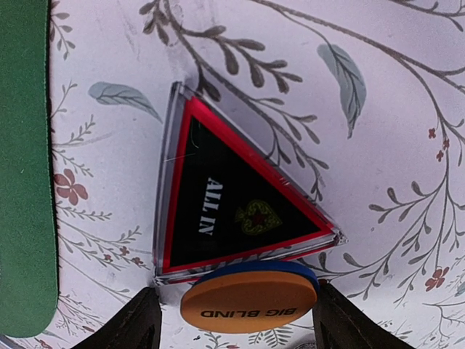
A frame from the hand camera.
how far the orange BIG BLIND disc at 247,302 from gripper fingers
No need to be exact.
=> 2 cm
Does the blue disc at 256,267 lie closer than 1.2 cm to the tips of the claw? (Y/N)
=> N
